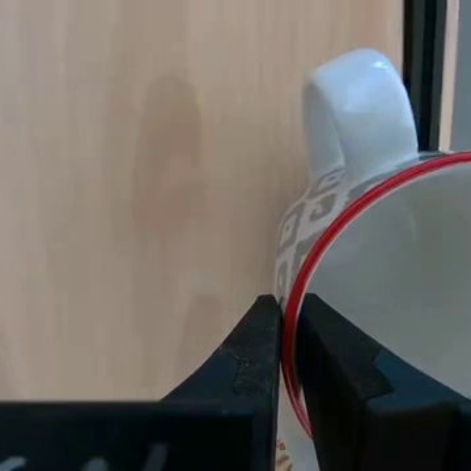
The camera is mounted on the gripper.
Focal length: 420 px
Input: Let's figure out how wide the handle is.
Output: 30 mm
Input: Estimate the distance between the camera and the handle.
Output: 107 mm
Input: Find the distance between the white patterned mug and the camera.
Output: 123 mm
Input: Next, the distance between the white patterned mug at [470, 250] and the handle at [360, 128].
Output: 51 mm
